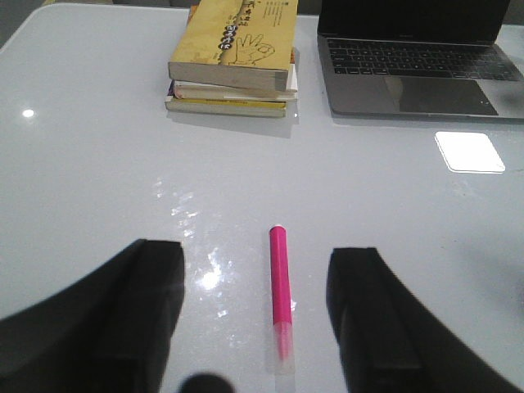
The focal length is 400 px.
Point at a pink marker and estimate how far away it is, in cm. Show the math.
Pixel: (282, 323)
Endpoints: (277, 225), (285, 373)
Size in the image = √((285 - 277)² + (373 - 225)²) = 148 px
Physical size ≈ 12.5 cm
Depth = focal length × physical size / size in the image = 400 × 12.5 / 148 = 33.8 cm
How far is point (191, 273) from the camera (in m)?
0.357
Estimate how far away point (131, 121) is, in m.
0.499
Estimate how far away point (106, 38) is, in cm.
63.9
